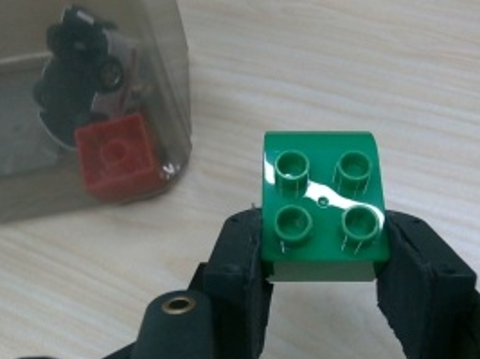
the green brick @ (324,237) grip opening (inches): 1.2
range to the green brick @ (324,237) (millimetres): 93
